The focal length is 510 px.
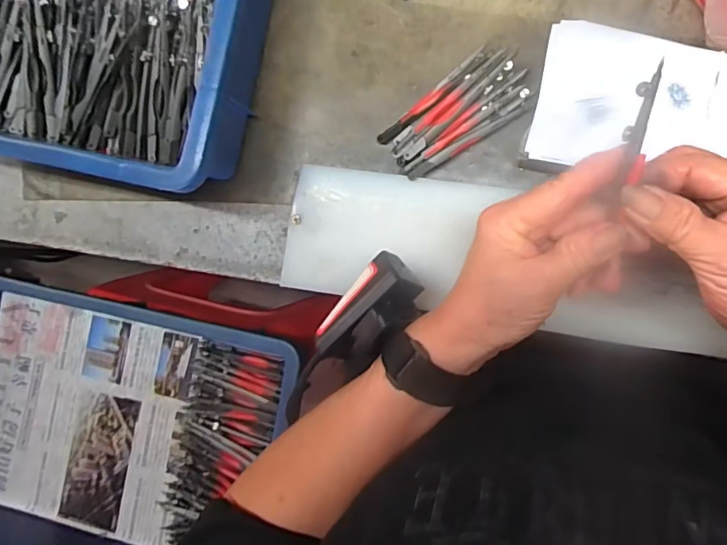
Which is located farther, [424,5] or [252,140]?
[252,140]

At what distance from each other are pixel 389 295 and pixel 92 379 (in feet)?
1.567

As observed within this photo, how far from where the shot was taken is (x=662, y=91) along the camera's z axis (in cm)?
28.8

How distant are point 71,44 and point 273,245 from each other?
0.204m

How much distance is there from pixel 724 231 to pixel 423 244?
0.189m

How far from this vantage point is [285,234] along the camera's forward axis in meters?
0.399

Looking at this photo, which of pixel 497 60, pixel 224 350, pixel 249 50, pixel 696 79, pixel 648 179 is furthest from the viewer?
pixel 224 350

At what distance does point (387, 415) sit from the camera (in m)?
0.298

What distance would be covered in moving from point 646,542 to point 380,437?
5.51 inches

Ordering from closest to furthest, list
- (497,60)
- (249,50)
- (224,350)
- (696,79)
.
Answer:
1. (696,79)
2. (497,60)
3. (249,50)
4. (224,350)

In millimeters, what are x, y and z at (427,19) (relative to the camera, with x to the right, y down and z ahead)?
(49, -192, 366)

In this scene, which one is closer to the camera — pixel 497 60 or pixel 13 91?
pixel 497 60

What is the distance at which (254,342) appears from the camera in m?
0.498

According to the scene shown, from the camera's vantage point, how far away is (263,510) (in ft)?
1.015

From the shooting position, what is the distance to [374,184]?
374 millimetres

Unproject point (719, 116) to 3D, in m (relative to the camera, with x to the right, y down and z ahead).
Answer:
(0.213, -0.093, 0.277)

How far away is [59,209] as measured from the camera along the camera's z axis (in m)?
0.448

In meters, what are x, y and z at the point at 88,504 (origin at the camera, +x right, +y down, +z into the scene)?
(-0.305, 0.257, 0.646)

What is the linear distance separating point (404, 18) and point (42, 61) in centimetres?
26.4

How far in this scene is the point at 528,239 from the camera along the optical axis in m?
0.255

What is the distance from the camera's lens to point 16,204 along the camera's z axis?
45.7cm

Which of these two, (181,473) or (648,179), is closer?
(648,179)

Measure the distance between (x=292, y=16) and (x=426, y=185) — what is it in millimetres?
175
